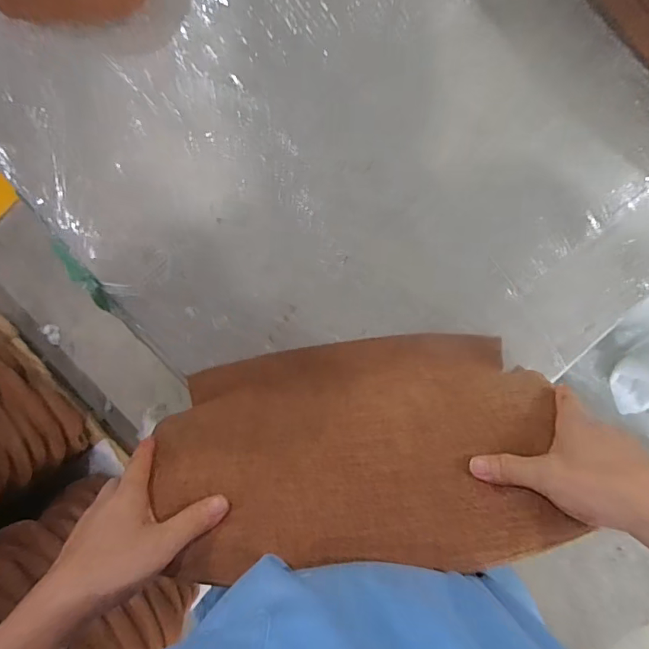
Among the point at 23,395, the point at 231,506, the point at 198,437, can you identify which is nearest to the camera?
the point at 231,506

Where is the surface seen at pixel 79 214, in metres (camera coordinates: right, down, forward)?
(-0.295, -0.133, 0.545)

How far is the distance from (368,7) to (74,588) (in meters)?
0.626

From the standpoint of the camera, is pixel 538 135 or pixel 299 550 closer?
pixel 299 550

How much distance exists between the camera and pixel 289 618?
0.853 feet

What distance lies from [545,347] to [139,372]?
1.234 meters

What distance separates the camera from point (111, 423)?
1.387 meters

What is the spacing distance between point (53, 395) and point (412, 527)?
1.225 meters

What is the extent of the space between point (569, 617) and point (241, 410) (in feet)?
4.506

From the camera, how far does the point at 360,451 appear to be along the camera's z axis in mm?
432

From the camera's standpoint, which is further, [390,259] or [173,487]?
[390,259]

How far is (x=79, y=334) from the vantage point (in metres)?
1.401

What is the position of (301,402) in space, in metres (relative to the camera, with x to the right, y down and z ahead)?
(-0.026, 0.087, 0.506)

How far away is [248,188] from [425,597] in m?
0.447

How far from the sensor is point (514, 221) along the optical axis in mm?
513

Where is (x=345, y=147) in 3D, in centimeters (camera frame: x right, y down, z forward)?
(2.5, -20.7, 52.8)

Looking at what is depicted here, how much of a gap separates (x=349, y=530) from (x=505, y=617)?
131 mm

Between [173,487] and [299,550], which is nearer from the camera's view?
[299,550]

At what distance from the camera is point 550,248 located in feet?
1.690

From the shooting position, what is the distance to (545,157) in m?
0.512

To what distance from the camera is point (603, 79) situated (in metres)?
0.500

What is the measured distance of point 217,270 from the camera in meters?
0.550

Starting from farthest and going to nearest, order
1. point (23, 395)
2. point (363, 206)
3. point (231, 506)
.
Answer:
point (23, 395) > point (363, 206) > point (231, 506)
